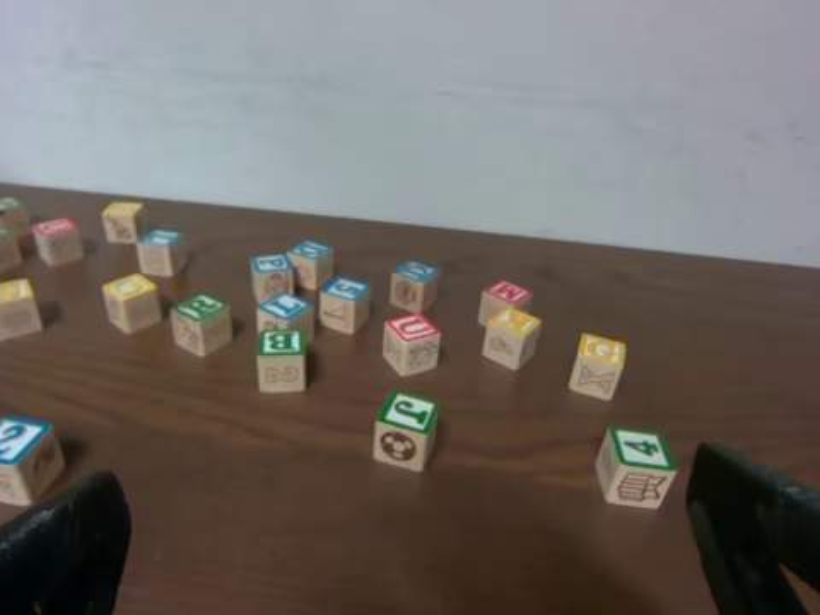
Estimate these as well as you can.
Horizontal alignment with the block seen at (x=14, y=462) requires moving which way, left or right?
I'd say left.

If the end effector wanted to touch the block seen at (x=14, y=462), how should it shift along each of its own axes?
It's 184 millimeters left, 109 millimeters down and 138 millimeters forward.

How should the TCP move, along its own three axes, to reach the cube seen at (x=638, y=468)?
Measured from the fingertips in the gripper's frame, the cube seen at (x=638, y=468) lies 130 millimeters right, 130 millimeters down and 160 millimeters forward.

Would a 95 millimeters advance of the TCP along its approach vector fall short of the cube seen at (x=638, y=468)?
yes

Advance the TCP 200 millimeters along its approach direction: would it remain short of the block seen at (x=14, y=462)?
no

